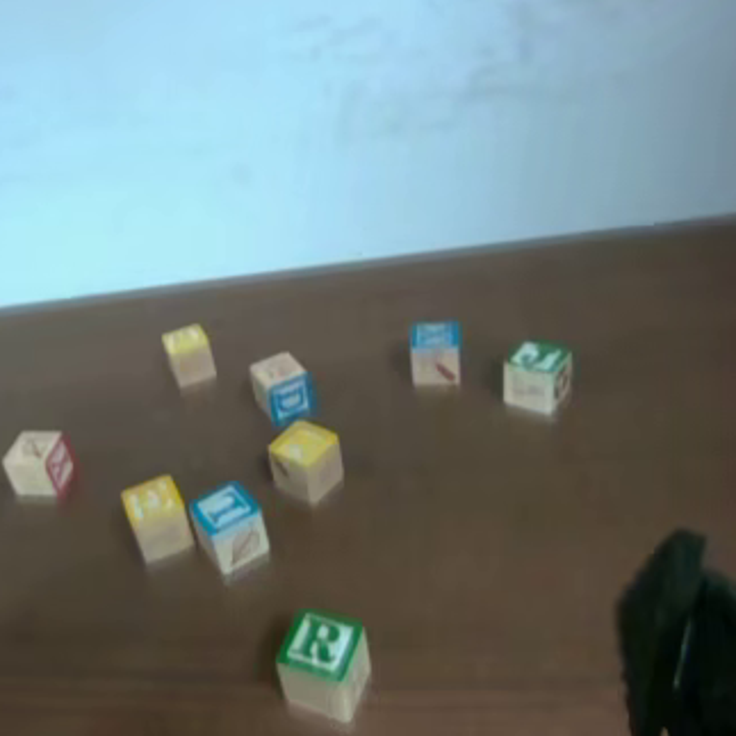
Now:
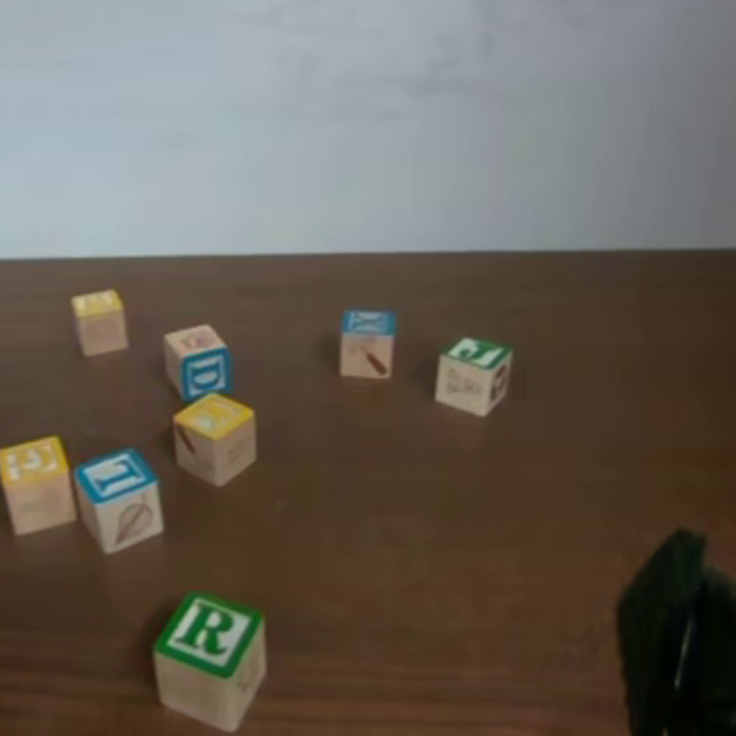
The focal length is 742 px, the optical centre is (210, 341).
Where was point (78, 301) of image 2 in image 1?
[168, 339]
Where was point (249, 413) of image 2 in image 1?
[333, 438]
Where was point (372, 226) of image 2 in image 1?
[431, 230]
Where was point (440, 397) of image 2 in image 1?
[508, 399]
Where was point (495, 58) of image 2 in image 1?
[534, 60]
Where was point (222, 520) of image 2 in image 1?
[319, 536]
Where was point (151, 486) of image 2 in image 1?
[256, 514]
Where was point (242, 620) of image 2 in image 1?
[347, 631]
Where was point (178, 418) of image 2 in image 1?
[272, 447]
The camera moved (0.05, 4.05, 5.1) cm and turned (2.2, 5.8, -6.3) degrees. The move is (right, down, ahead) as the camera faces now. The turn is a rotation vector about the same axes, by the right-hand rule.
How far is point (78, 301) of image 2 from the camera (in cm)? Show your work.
Match in image 1: (168, 339)
Lens distortion: small
Corrected for the turn = (168, 339) rotated by (-2.2, -5.8, 6.3) degrees = (91, 359)
Parallax in y = 359 - 301 = 58 px
Pixels from centre = 359 - 341 = 18 px
Depth = (focal length * move down - pixels from centre * move ahead) / parallax = (742 * 4.05 - 18 * 5.1) / 58 = (3005.1 - 91.8) / 58 = 2913.3 / 58 = 50.2 cm
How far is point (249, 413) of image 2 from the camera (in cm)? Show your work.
Match in image 1: (333, 438)
Lens distortion: small
Corrected for the turn = (333, 438) rotated by (-2.2, -5.8, 6.3) degrees = (245, 475)
Parallax in y = 475 - 413 = 62 px
Pixels from centre = 475 - 341 = 134 px
Depth = (focal length * move down - pixels from centre * move ahead) / parallax = (742 * 4.05 - 134 * 5.1) / 62 = (3005.1 - 683.4) / 62 = 2321.7 / 62 = 37.4 cm
